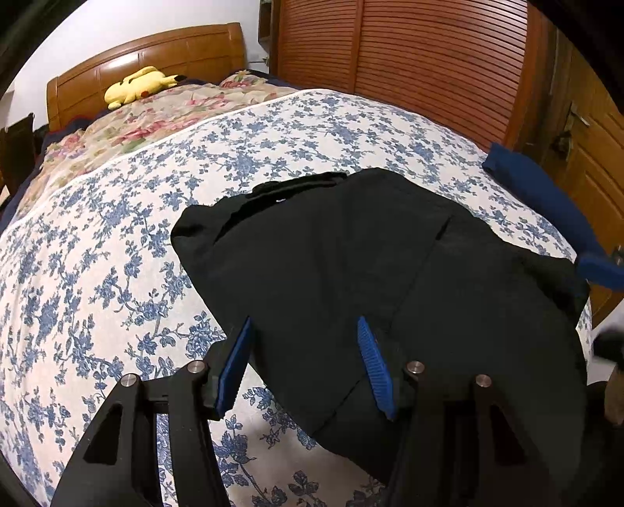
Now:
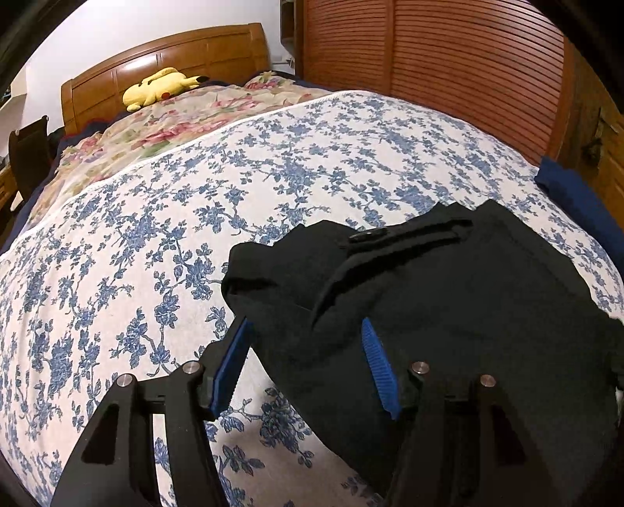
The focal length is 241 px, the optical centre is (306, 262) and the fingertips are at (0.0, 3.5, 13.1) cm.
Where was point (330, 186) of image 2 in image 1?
[270, 173]
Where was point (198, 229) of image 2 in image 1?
[161, 209]
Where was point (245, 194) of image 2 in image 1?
[200, 181]
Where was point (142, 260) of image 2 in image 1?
[118, 234]
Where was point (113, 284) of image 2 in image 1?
[94, 253]
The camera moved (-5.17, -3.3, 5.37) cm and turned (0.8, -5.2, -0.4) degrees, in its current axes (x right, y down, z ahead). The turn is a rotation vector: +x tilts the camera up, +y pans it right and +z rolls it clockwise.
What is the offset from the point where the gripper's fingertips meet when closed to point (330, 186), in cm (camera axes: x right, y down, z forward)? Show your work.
Match in image 1: (270, 173)
Lens distortion: too large to triangulate
Estimated depth: about 29.0 cm
Right of the camera: about 3.0 cm
Down from the camera: about -9.5 cm
From the fingertips = (right, down, depth) - fingertips = (3.0, -9.5, 29.0) - (0.0, 3.5, 13.1) = (3.0, -13.0, 15.9) cm
If I closed now, would that point be between the fingertips? no
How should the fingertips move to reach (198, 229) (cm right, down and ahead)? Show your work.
Match in image 1: (161, 209)
Lens distortion: too large to triangulate
Estimated depth: about 23.9 cm
Right of the camera: about -11.7 cm
Down from the camera: about -3.5 cm
From the fingertips = (right, down, depth) - fingertips = (-11.7, -3.5, 23.9) - (0.0, 3.5, 13.1) = (-11.7, -7.0, 10.8) cm
If I closed now, would that point be between the fingertips? no
